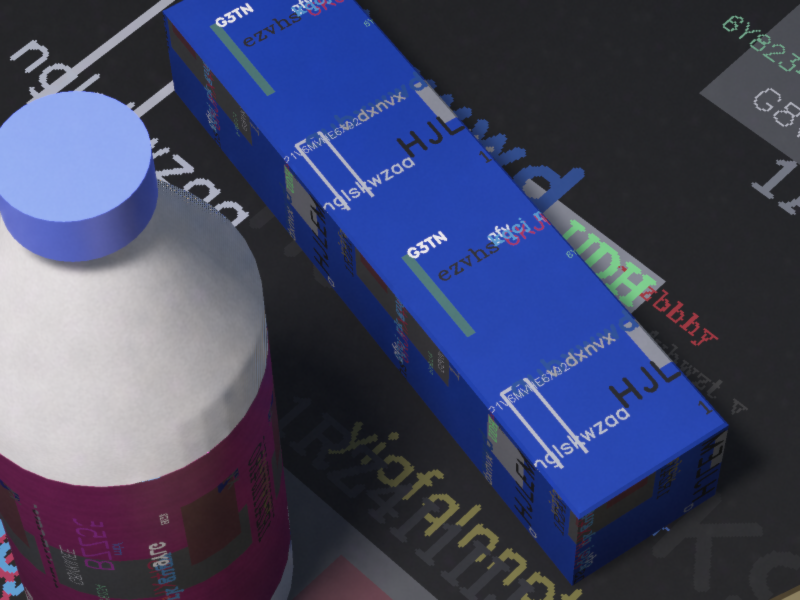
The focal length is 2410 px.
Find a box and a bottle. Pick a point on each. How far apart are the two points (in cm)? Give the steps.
Box: pixel (452, 272), depth ≈ 59.0 cm
Bottle: pixel (130, 374), depth ≈ 46.6 cm
Difference across the image ≈ 6.8 cm
Depth difference = 59.0 - 46.6 = 12.4 cm
Total distance = √(difference across the image² + depth difference²) = √(6.8² + 12.4²) = 14.1 cm
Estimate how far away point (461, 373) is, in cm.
57.5
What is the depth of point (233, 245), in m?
0.488
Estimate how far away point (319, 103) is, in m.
0.619
